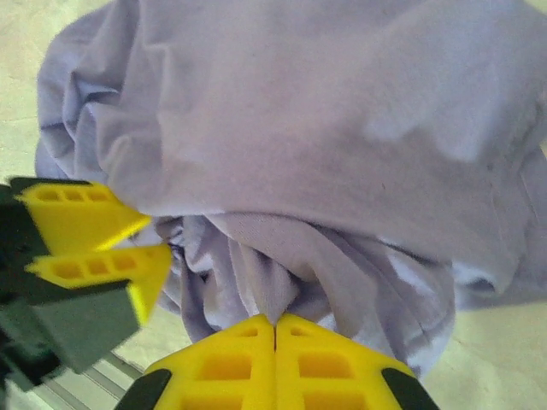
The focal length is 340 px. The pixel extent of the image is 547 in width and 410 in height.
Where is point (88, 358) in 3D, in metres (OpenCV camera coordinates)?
(-0.083, 0.069, 0.152)

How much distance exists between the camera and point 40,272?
0.134m

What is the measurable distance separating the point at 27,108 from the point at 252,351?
0.431 metres

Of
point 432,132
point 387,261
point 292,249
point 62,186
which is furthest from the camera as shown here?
point 62,186

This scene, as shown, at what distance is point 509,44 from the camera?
16.4 centimetres

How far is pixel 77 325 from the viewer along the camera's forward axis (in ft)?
0.448

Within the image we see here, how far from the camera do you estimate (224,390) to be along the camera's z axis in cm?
5.9

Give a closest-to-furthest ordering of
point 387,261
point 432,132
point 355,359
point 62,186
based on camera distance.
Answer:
point 355,359 → point 387,261 → point 432,132 → point 62,186

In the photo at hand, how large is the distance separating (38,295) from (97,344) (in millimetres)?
39

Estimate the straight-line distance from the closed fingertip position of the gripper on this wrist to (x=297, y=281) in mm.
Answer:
19

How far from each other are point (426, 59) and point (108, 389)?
31.7 cm

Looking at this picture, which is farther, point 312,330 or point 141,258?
point 141,258

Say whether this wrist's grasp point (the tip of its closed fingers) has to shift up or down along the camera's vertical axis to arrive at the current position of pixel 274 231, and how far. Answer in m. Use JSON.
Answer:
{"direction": "up", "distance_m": 0.027}

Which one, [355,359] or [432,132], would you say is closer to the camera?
[355,359]

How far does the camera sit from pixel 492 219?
0.534ft

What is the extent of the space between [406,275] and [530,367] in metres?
0.108

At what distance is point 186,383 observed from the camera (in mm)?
60

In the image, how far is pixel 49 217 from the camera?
16.9cm

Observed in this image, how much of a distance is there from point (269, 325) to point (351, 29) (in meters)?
0.161

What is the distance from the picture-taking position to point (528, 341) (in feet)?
0.564

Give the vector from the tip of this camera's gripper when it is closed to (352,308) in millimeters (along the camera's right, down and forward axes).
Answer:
(23, -5, 6)

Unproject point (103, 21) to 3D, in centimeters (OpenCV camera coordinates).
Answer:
(-14.6, -16.3, 29.3)

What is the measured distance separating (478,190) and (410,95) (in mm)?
58

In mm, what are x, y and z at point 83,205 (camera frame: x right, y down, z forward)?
(-98, 0, 176)

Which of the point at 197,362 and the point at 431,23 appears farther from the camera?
the point at 431,23

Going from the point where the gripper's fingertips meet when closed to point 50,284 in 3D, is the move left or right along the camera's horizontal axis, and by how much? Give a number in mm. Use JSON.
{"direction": "left", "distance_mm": 87}

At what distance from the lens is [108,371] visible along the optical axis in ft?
0.889
